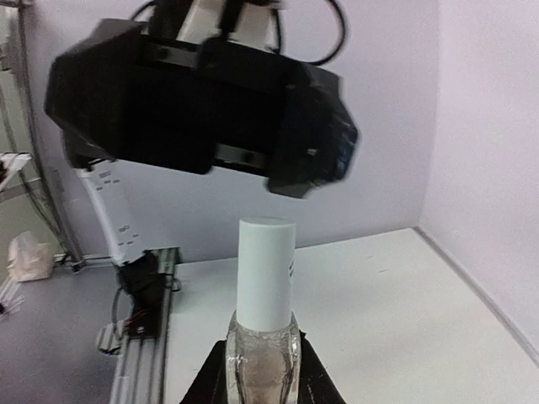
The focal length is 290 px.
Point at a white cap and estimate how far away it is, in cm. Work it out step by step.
Position in the image: (266, 237)
Edge pixels: (238, 273), (291, 275)
Size in pixels = sqrt((291 - 238)**2 + (275 - 273)**2) = 53 px
True size ~ 1.4 cm
Depth = focal length * true size / size in pixels = 290 * 1.4 / 53 = 7.7 cm
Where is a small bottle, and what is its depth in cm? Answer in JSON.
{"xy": [263, 341], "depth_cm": 7.1}
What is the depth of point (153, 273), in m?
0.54
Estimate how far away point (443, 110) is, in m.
0.68
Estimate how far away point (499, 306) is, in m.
0.50
